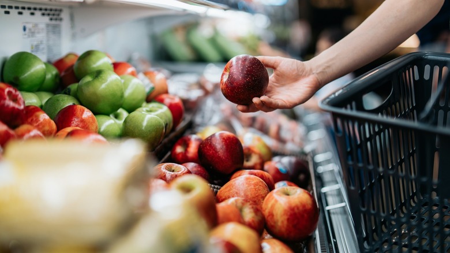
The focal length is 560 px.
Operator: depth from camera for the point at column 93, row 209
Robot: 54.7 cm
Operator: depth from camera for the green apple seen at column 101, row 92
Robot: 89.6 cm
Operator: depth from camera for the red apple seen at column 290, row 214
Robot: 74.7 cm
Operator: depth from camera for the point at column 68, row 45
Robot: 110.8 cm
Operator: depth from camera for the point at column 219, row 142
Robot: 92.6 cm
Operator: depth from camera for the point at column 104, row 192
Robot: 55.1 cm
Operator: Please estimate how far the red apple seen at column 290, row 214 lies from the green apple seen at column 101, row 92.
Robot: 36.6 cm
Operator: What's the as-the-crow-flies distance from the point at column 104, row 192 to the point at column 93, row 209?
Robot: 2.0 cm
